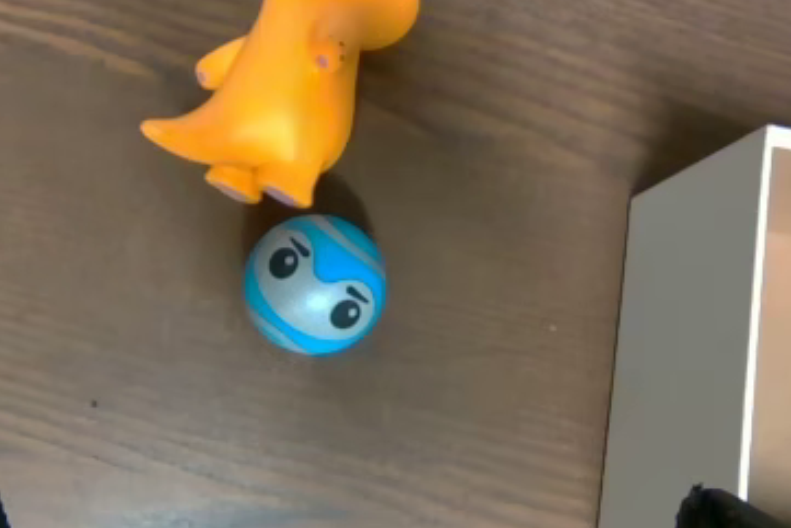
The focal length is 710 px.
### The orange dinosaur toy located at x=268, y=130, relative to the gripper: left side or right side?
left

### Tell me the along-axis distance from the gripper's tips to the orange dinosaur toy located at x=268, y=130. Round it.
21 centimetres

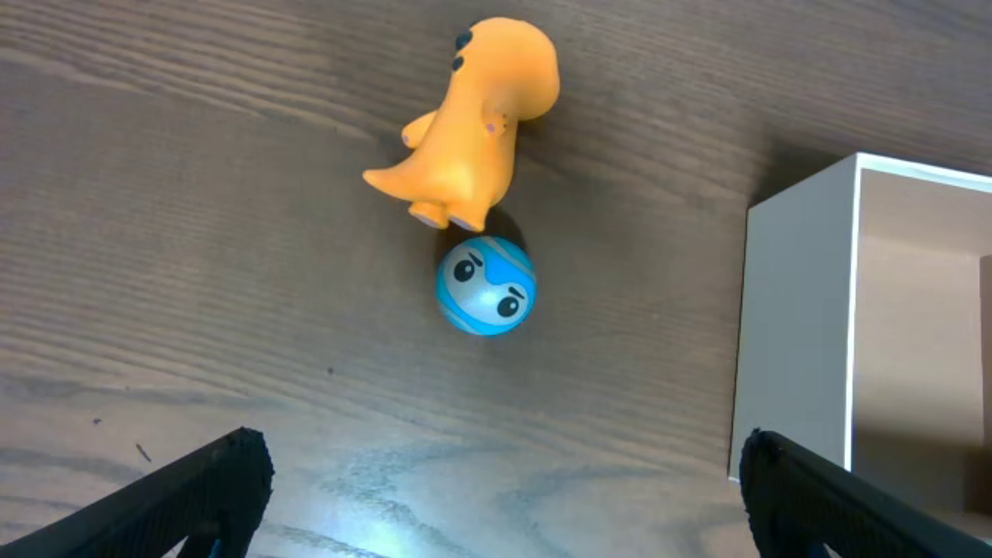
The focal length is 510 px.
### The orange dinosaur toy located at x=453, y=175, relative to the gripper: left side or right side?
left

### Tell me the along-axis distance from the gripper's tips to the blue face ball located at x=487, y=281. Round it.
17 centimetres

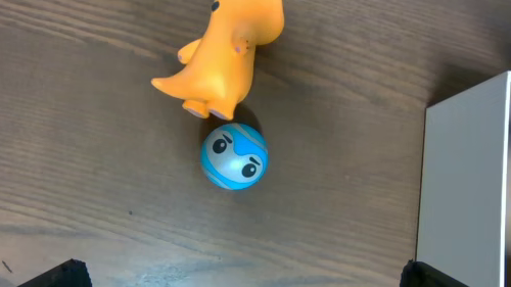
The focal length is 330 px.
### The orange dinosaur toy located at x=211, y=84, relative to the gripper: left side or right side?
left

### Tell me the along-axis distance from the gripper's tips to the blue face ball located at x=233, y=152. Round it.
17 centimetres

